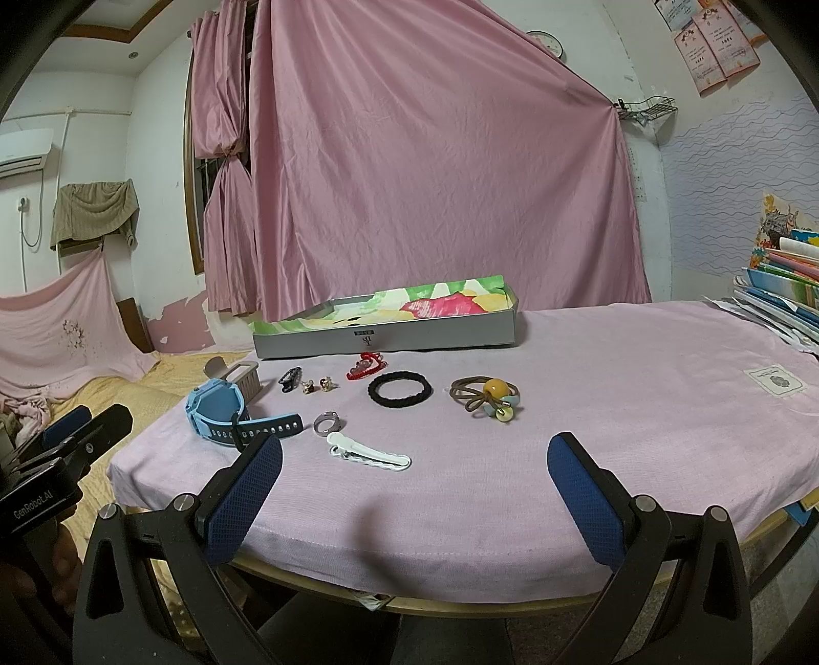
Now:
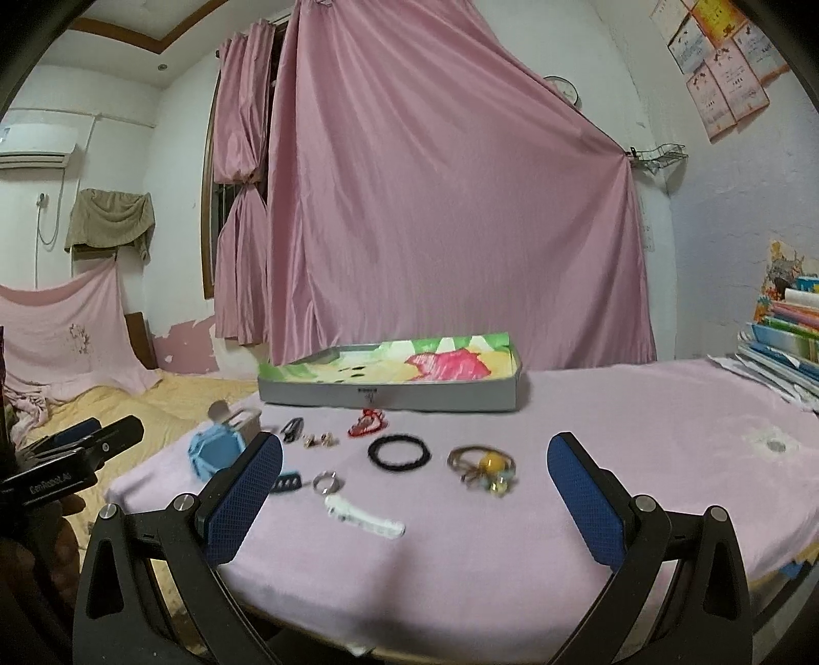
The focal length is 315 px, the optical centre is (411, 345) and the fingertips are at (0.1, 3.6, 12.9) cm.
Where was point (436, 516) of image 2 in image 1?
[442, 446]
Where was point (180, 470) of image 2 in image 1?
[179, 432]
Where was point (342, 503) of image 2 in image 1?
[345, 441]
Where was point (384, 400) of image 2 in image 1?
[381, 342]
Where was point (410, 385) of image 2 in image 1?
[407, 323]
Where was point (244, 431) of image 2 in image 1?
[242, 384]
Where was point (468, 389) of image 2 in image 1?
[465, 324]
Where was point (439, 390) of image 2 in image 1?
[436, 327]
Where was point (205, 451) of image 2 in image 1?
[202, 405]
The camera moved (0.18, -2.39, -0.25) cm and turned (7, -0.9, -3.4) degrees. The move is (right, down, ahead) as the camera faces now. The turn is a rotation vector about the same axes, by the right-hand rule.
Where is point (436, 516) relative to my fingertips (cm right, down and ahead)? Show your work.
In image 1: (442, 446)
Lens distortion: too large to triangulate
Estimated depth: about 18.1 cm
Right of the camera: about 1.6 cm
Down from the camera: about 11.1 cm
From the fingertips = (right, down, depth) - fingertips = (1.6, 11.1, 18.1) - (0.1, 3.6, 12.9) = (1.5, 7.5, 5.2) cm
If I closed now, would that point be between the fingertips? no
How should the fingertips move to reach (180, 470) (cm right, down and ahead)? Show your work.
In image 1: (179, 432)
Lens distortion: too large to triangulate
Estimated depth: about 22.4 cm
Right of the camera: about -22.2 cm
Down from the camera: about 12.1 cm
From the fingertips = (right, down, depth) - fingertips = (-22.2, 12.1, 22.4) - (0.1, 3.6, 12.9) = (-22.3, 8.5, 9.5) cm
If I closed now, would that point be between the fingertips? no
